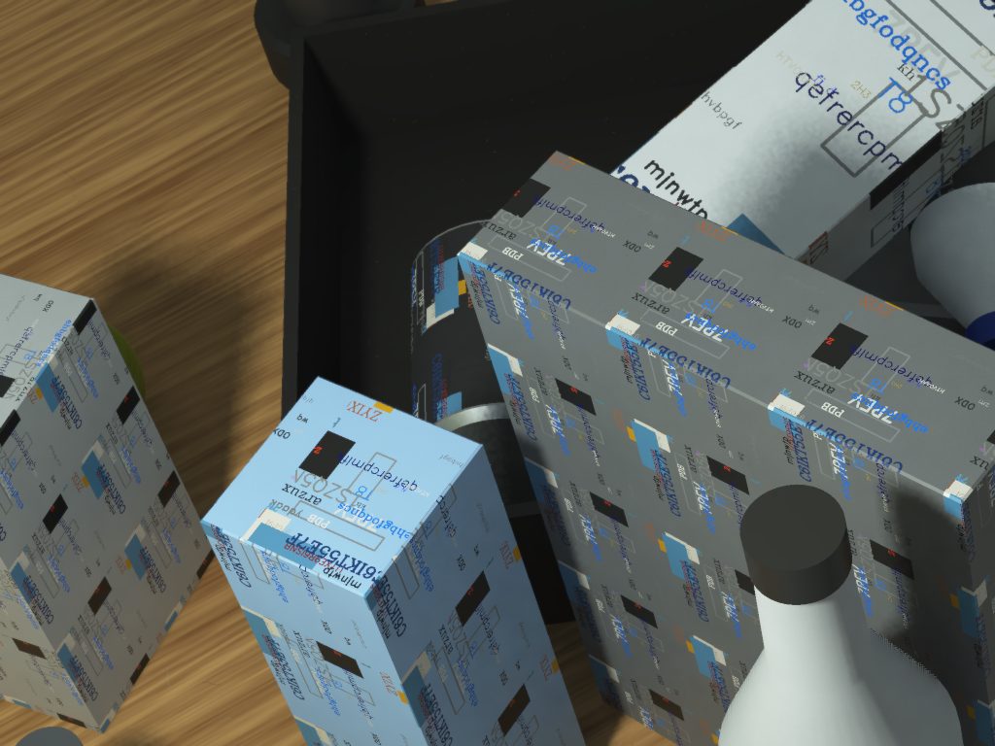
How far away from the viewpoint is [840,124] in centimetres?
113.2

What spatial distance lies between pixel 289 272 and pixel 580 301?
1.093 ft

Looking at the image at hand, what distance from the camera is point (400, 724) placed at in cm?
100.4

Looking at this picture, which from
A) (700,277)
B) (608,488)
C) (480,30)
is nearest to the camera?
(700,277)

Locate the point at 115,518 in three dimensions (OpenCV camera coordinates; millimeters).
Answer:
(-154, 59, 1154)

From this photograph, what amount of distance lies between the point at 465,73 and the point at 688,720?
37.5 cm

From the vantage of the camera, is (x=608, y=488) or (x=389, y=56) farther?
(x=389, y=56)

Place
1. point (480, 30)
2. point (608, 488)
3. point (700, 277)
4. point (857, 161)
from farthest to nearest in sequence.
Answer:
point (480, 30)
point (857, 161)
point (608, 488)
point (700, 277)

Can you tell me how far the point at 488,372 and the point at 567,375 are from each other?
217 mm

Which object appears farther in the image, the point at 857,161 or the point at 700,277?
the point at 857,161

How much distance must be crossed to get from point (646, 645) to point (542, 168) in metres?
0.211

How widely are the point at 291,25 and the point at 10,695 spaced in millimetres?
371

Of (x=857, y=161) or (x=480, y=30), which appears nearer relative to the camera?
(x=857, y=161)

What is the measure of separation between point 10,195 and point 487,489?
0.500 meters

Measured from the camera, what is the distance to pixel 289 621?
99.1 centimetres

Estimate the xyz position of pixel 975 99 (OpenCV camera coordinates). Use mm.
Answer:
(188, -108, 1129)

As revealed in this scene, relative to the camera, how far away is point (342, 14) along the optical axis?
4.503ft

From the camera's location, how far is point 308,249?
1.252 meters

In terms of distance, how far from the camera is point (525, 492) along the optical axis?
1192 millimetres

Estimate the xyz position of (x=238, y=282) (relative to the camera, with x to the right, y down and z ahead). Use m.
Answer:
(-0.121, -0.042, 1.333)

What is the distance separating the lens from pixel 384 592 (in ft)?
3.096

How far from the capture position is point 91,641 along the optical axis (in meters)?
1.160

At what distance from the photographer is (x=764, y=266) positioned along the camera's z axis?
907 millimetres
